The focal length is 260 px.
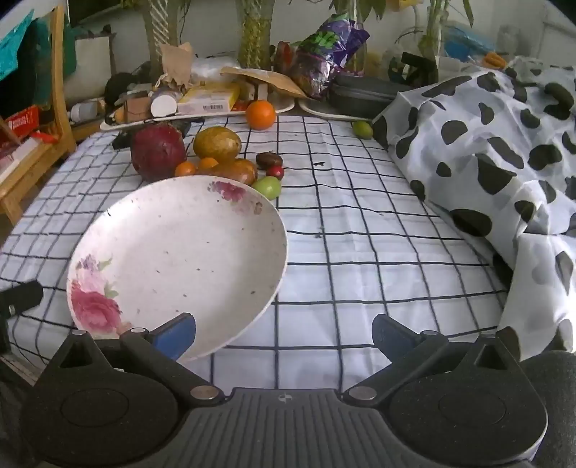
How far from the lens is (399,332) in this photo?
0.333ft

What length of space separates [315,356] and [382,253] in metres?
0.122

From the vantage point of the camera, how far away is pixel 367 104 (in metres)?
0.413

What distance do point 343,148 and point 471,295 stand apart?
278mm

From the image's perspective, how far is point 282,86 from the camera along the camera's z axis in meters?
0.433

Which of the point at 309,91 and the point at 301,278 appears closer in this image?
the point at 301,278

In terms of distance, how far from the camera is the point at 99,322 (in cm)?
17.5

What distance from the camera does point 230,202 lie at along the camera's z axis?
26.8 cm

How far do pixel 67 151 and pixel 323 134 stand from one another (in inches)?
34.63

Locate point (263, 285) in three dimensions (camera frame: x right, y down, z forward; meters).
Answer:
(-0.016, 0.026, 0.204)

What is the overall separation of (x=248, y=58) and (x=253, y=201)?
457 millimetres

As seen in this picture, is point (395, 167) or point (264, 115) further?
point (264, 115)

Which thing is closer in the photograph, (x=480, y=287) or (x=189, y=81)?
(x=480, y=287)

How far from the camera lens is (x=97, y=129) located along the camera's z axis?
72.4 cm

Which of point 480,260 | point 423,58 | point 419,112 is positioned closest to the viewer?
point 480,260

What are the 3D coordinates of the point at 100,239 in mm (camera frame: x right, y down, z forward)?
(-184, -11, 225)

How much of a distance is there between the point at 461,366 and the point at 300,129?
437mm

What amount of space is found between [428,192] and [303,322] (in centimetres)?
24.7

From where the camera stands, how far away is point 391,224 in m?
0.280

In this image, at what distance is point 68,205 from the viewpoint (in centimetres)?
29.3

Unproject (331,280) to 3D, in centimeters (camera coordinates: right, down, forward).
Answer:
(4.0, 2.5, 22.8)

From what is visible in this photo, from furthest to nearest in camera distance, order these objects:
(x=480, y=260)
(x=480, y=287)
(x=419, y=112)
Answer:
(x=419, y=112) > (x=480, y=260) > (x=480, y=287)

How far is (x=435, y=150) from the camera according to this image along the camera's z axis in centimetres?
32.6
